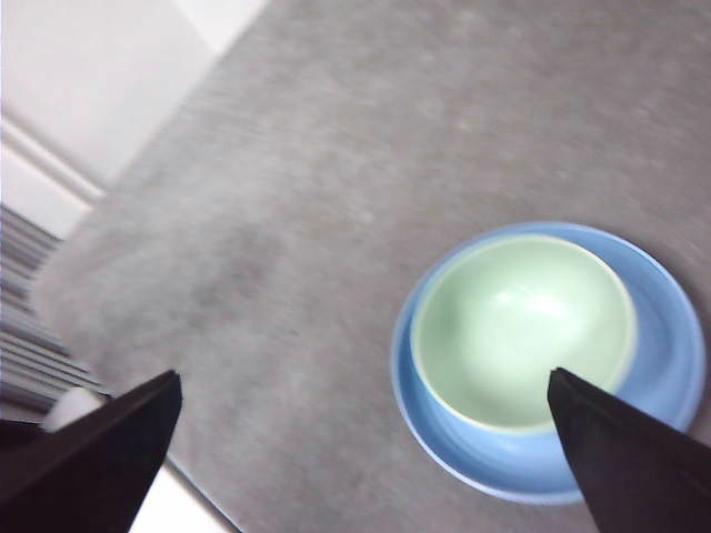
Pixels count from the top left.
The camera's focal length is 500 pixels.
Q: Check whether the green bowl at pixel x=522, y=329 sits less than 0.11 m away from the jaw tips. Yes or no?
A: no
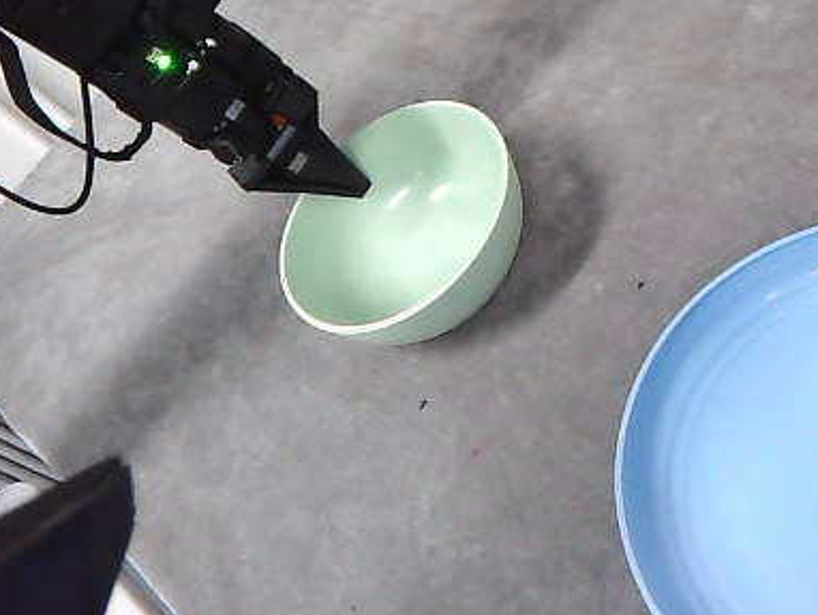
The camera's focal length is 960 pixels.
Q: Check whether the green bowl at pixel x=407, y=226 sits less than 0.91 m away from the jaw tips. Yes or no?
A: yes
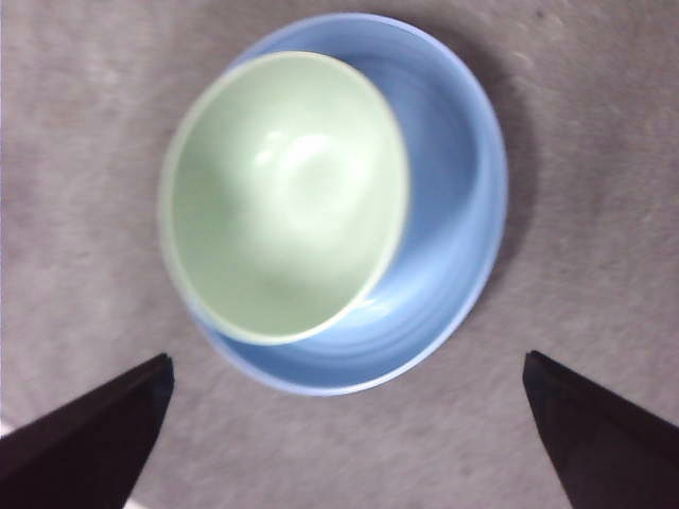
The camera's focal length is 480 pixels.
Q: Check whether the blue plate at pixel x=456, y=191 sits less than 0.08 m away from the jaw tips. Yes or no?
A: no
